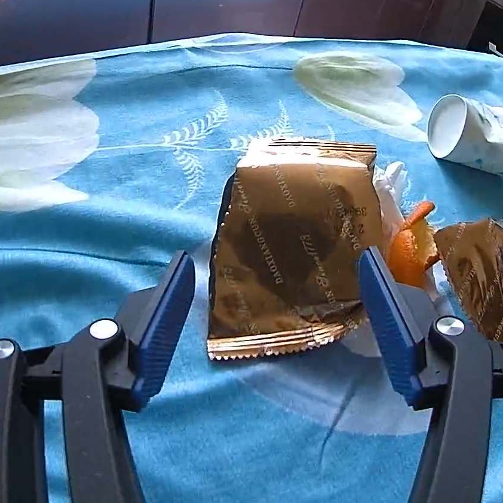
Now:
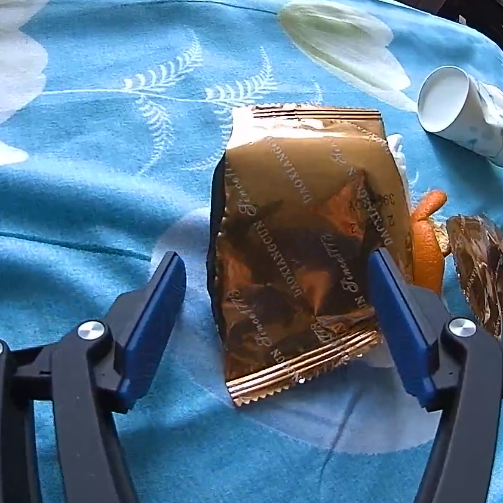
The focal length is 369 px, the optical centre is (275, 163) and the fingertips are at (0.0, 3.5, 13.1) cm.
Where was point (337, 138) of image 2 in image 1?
[326, 163]
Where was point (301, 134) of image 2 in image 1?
[299, 160]
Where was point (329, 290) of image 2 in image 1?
[307, 284]
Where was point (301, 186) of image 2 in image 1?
[288, 195]
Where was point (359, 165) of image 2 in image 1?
[338, 182]
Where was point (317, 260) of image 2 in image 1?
[298, 257]
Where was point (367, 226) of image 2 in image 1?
[341, 231]
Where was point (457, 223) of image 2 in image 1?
[454, 231]
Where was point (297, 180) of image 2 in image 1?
[285, 190]
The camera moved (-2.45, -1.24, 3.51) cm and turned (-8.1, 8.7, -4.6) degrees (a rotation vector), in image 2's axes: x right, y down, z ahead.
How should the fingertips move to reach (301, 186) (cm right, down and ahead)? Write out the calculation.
Match in image 1: (288, 195)
Lens distortion: small
With the camera's turn undone = (288, 195) rotated by (8.1, -8.7, 4.6) degrees = (231, 141)
Parallax in x = 231 - 301 = -70 px
Pixels from centre = 231 - 275 = -44 px
Depth = (focal length * move right - pixels from centre * move ahead) / parallax = (369 * (-2.45) - (-44) * 3.51) / (-70) = (-904.05 - (-154.44)) / (-70) = -749.61 / (-70) = 10.7 cm
Right of the camera = (x - centre x) * depth / focal length = (301 - 275) * 10.7 / 369 = 0.8 cm
Down from the camera = (y - centre y) * depth / focal length = (186 - 163) * 10.7 / 369 = 0.7 cm
From the fingertips = (right, down, depth) - fingertips = (0.8, 0.7, 10.7) - (0.0, 3.5, 13.1) = (0.8, -2.8, -2.4) cm
Would closing now pinch that exact spot? no
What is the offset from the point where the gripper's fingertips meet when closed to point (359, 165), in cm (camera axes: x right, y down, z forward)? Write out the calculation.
Match in image 1: (338, 182)
Lens distortion: small
With the camera's turn undone = (338, 182) rotated by (8.1, -8.7, 4.6) degrees = (282, 132)
Parallax in x = 282 - 359 = -77 px
Pixels from centre = 282 - 275 = 7 px
Depth = (focal length * move right - pixels from centre * move ahead) / parallax = (369 * (-2.45) - 7 * 3.51) / (-77) = (-904.05 - 24.57) / (-77) = -928.62 / (-77) = 12.1 cm
Right of the camera = (x - centre x) * depth / focal length = (359 - 275) * 12.1 / 369 = 2.8 cm
Down from the camera = (y - centre y) * depth / focal length = (165 - 163) * 12.1 / 369 = 0.1 cm
From the fingertips = (right, down, depth) - fingertips = (2.8, 0.1, 12.1) - (0.0, 3.5, 13.1) = (2.8, -3.4, -1.0) cm
Would closing now pinch that exact spot? no
